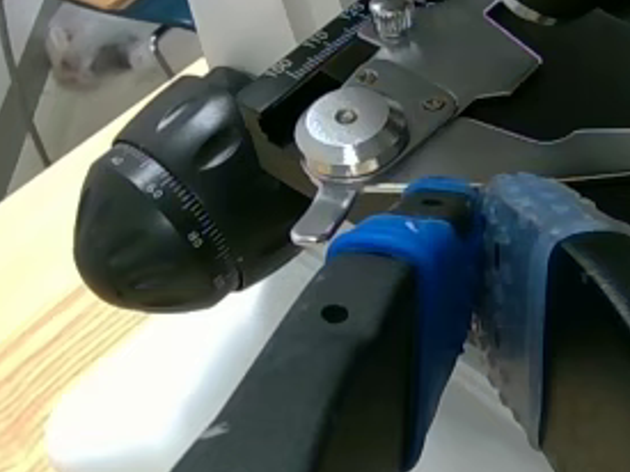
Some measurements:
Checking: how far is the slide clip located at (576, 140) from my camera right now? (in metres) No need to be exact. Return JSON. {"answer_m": 0.14}
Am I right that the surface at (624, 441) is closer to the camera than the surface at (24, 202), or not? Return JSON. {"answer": true}
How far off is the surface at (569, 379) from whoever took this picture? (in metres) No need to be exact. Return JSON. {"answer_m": 0.10}
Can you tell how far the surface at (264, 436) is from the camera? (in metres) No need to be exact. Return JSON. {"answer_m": 0.08}
